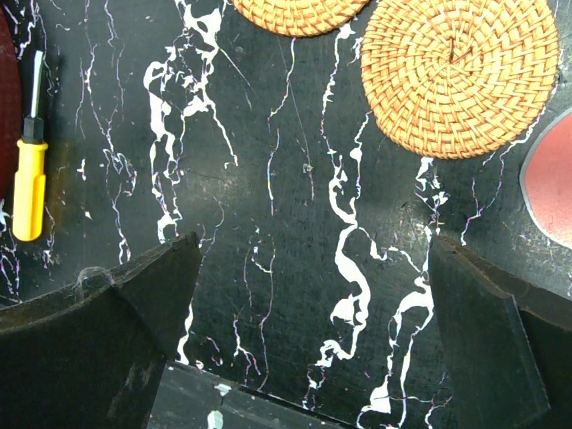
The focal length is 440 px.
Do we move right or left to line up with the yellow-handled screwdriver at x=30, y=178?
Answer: Left, judging by the image.
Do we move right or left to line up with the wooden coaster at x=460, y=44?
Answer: Right, judging by the image.
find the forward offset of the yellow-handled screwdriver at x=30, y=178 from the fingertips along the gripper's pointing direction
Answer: That'd be 5.4 inches.
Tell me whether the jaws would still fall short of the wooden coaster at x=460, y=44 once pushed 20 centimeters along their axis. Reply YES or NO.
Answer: NO
